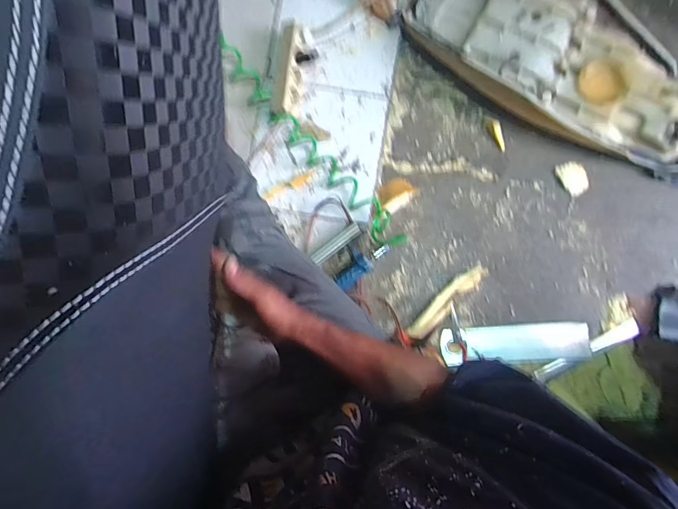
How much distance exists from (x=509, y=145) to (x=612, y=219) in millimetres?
268

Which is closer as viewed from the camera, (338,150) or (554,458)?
(554,458)

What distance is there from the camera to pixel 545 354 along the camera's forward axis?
2.597 ft

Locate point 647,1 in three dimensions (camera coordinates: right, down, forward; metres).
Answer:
(0.690, -0.565, 0.854)

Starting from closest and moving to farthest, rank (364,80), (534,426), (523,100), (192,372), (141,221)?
(141,221), (534,426), (192,372), (523,100), (364,80)

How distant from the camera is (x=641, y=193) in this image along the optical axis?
808mm

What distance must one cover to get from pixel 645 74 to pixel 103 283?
1.019 meters

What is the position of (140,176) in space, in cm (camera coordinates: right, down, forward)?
(-10.3, -4.0, 19.8)

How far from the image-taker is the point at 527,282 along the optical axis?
83.1 centimetres

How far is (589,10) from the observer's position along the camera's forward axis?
0.770 m

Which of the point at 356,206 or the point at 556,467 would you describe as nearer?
the point at 556,467

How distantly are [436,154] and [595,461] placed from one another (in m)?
0.720

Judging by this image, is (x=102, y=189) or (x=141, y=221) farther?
(x=141, y=221)

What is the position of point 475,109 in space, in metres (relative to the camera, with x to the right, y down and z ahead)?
(0.306, -0.326, 0.859)

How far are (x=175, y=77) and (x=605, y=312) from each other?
908mm

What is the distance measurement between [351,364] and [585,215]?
0.666 meters

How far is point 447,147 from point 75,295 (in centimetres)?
82.1

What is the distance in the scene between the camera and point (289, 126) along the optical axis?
0.861 meters

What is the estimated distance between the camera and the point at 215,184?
0.989 ft

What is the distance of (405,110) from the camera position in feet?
2.880

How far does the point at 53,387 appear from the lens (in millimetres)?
197

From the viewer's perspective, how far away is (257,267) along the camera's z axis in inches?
23.36

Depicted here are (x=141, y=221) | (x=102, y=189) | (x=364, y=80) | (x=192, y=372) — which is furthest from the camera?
(x=364, y=80)
